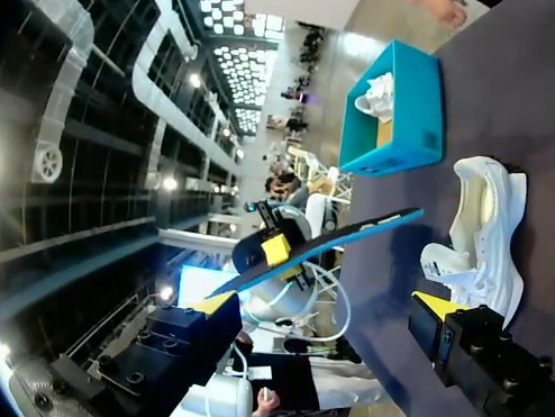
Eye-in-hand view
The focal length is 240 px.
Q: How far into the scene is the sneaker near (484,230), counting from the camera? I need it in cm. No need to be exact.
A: Roughly 20 cm.
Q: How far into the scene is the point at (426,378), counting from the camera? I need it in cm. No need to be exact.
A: Roughly 34 cm.
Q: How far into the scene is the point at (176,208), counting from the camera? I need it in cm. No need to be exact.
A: Roughly 738 cm.
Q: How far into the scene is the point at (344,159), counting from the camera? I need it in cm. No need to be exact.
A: Roughly 77 cm.
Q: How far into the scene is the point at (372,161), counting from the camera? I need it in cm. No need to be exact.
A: Roughly 57 cm.
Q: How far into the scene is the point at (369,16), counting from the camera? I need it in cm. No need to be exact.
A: Roughly 304 cm.
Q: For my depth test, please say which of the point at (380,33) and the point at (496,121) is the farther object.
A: That would be the point at (380,33).
